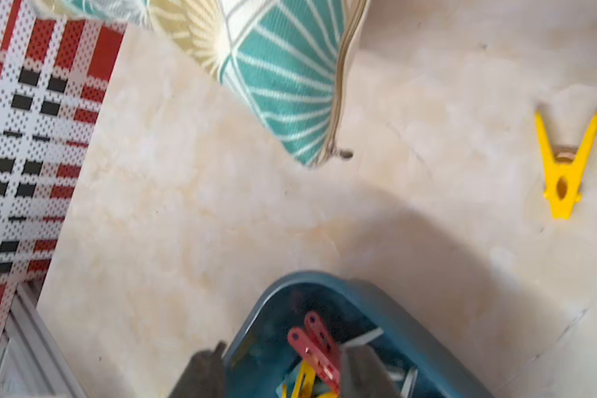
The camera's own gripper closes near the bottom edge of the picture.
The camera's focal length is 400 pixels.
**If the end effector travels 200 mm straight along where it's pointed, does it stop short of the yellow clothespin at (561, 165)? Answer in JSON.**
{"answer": false}

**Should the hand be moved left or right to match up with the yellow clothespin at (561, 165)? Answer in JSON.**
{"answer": "right"}

